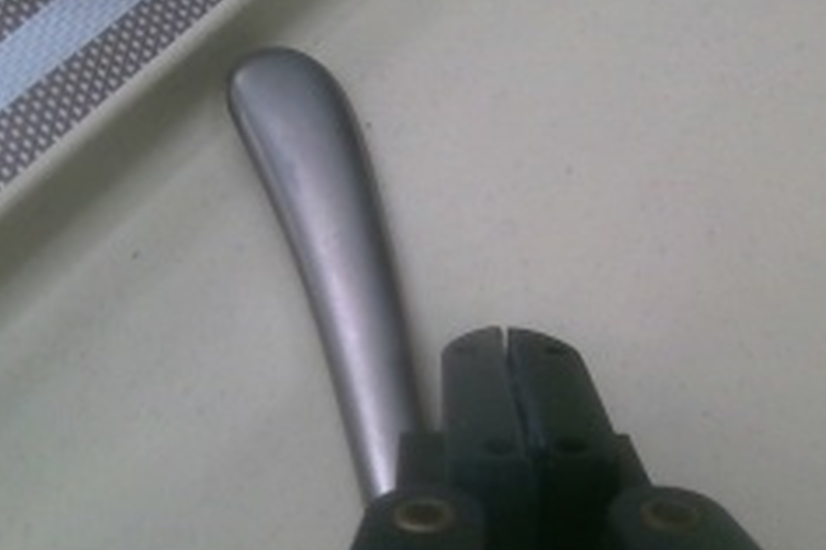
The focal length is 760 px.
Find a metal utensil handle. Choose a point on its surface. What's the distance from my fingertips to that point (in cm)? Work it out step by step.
Where the fingertips would meet: at (495, 397), depth ~ 11.4 cm
Metal utensil handle: at (327, 243), depth ~ 11.8 cm
Ahead = object depth - fingertip depth = 11.8 - 11.4 = 0.4 cm
Right of the fingertips ~ -2.6 cm
Down from the fingertips ~ -2.3 cm
Total distance = sqrt(ahead**2 + right**2 + down**2) = sqrt(0.4**2 + (-2.6)**2 + (-2.3)**2) = 3.5 cm
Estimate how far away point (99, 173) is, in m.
0.116
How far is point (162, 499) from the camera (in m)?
0.110
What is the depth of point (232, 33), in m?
0.121
